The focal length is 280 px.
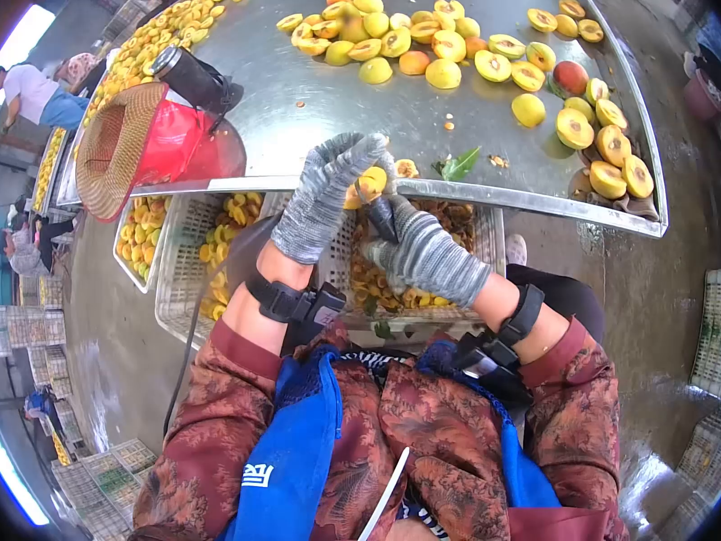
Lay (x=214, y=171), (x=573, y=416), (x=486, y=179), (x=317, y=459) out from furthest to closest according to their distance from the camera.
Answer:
1. (x=214, y=171)
2. (x=486, y=179)
3. (x=573, y=416)
4. (x=317, y=459)

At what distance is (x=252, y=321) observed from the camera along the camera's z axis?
0.242m

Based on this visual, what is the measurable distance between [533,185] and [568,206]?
7.0 centimetres

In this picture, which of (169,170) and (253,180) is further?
(169,170)

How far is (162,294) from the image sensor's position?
2.186ft

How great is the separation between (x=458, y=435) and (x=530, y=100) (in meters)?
0.445

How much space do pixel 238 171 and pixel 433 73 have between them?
373 mm

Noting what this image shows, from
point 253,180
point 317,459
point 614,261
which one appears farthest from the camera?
point 614,261

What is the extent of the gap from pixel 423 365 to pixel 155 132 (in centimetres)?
60.4

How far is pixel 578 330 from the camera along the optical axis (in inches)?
8.35

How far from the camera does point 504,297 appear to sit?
0.716 feet

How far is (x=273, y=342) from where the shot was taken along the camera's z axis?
0.854 feet

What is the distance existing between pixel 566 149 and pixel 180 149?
697 mm

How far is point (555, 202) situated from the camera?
0.276 metres

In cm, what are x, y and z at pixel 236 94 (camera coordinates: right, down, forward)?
(-26.9, -37.3, 46.2)

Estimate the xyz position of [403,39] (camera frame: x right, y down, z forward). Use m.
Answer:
(0.069, -0.380, 0.336)

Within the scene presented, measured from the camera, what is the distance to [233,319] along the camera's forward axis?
0.795 ft

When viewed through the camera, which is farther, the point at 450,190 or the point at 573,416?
the point at 450,190

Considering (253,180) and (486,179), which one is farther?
(253,180)

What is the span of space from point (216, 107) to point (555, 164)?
66.9 centimetres

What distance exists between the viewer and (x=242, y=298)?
24.5cm

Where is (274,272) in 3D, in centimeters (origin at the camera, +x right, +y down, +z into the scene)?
(-7.6, 0.3, 24.0)

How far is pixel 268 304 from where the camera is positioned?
24.3cm
